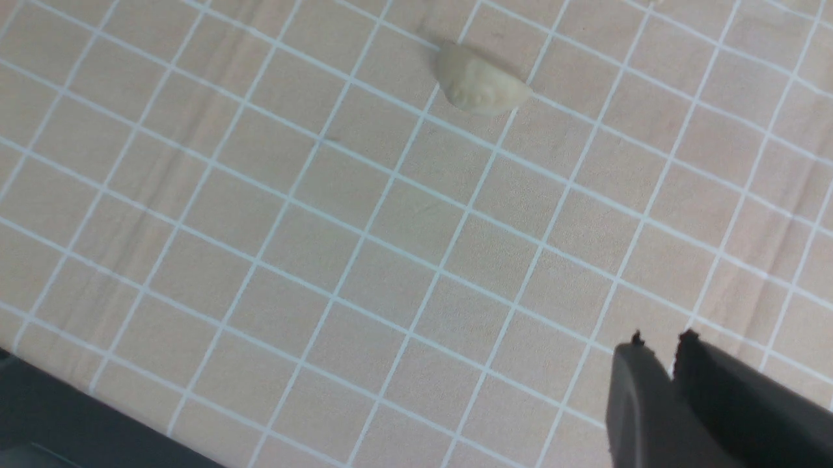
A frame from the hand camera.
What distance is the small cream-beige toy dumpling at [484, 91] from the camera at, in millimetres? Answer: about 344 mm
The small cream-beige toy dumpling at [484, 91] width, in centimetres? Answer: about 3.1 cm
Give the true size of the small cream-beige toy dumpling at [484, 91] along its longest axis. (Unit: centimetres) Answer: about 5.4 cm
